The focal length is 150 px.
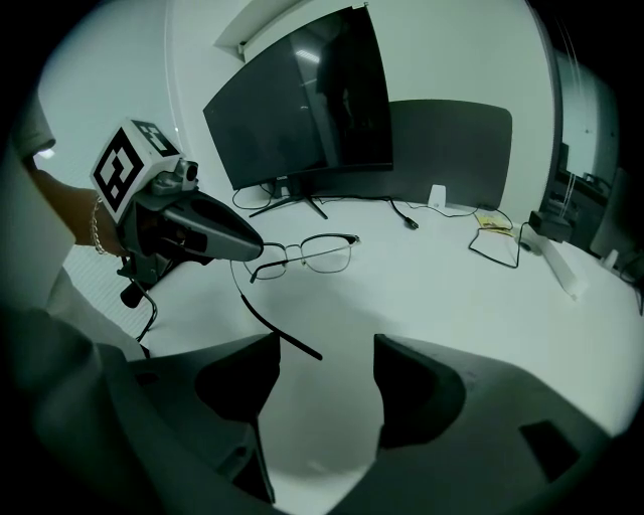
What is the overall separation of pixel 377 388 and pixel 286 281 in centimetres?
17.5

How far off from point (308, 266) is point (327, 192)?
14.34 inches

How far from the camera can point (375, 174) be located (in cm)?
38.0

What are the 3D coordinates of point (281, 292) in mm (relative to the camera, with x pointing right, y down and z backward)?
(-60, 46, -205)

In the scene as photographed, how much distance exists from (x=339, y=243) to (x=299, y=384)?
221 mm

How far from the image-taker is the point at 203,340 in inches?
6.17

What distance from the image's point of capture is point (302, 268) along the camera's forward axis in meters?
0.24

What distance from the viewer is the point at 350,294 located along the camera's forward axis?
18.2 cm

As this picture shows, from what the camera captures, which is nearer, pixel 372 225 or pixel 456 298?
pixel 456 298

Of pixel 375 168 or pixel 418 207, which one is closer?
pixel 375 168

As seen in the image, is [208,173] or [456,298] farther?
[208,173]

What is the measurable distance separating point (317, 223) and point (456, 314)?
31.8cm

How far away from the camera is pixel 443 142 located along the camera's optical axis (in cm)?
23.7

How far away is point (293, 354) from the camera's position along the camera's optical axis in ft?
0.44

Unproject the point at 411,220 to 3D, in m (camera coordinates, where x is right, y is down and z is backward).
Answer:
(0.167, -0.075, -0.268)

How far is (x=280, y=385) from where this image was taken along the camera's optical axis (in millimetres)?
111

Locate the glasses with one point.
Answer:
(264,320)

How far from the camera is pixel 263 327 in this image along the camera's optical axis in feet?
0.54
